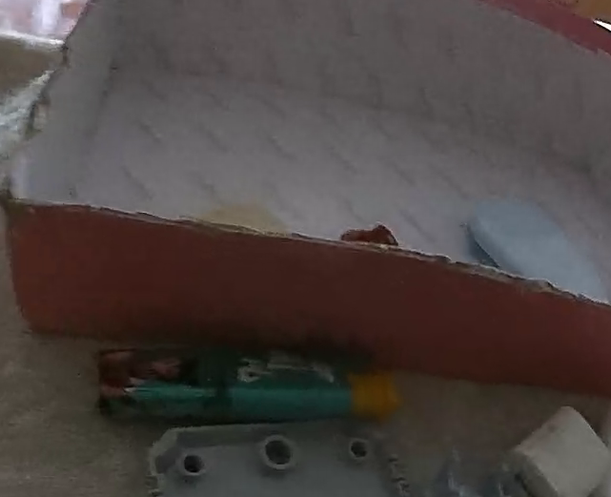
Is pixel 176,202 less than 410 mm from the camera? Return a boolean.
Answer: true
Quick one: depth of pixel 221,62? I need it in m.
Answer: 0.273 m
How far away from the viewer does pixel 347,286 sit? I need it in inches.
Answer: 5.7 in
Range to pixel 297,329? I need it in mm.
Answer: 157 mm
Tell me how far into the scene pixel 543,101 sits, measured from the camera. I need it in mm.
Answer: 295 mm
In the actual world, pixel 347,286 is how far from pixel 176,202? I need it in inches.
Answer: 3.3 in
